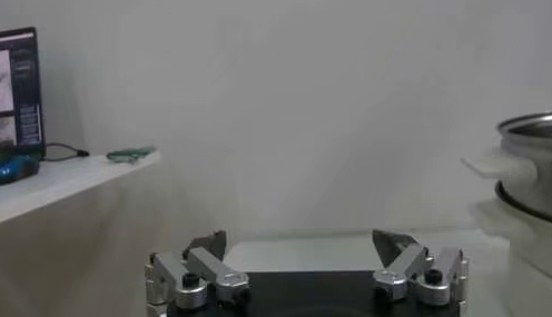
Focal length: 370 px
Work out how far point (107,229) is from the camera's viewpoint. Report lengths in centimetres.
80.5
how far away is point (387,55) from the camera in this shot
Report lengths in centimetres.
64.2
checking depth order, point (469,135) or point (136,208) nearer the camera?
point (469,135)
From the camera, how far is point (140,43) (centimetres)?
72.3
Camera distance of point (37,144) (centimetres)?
68.3
